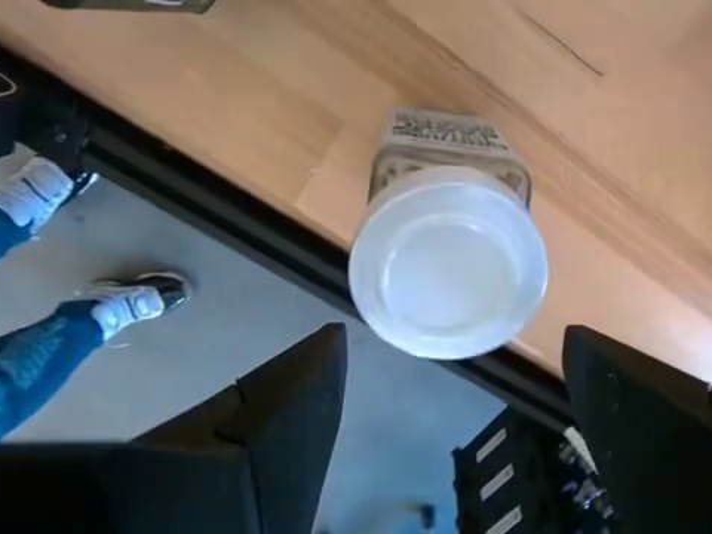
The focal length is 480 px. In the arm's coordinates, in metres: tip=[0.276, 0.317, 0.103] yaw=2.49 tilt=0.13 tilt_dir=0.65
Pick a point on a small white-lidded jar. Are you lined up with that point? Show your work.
Small white-lidded jar: pixel (447, 282)
Spot straight below the gripper: (460, 334)
Offset right in the image ≈ -0.004 m
Offset up in the image ≈ 0.013 m
Image right, in the arm's axes = (cos(yaw), sin(yaw)) = (cos(2.49), sin(2.49)) = (-0.795, 0.606)
Image up, in the arm's axes = (-sin(yaw), cos(yaw)) = (-0.606, -0.795)
Move = offset right × image right + offset up × image up = -0.004 × (-0.795, 0.606) + 0.013 × (-0.606, -0.795) = (-0.005, -0.013) m
New position = tip + move = (0.276, 0.317) + (-0.005, -0.013) = (0.271, 0.304) m
Length of the move = √((-0.005)² + (-0.013)²) = 0.014 m
Lined up (within 0.02 m)? 0.014 < 0.02, so yes
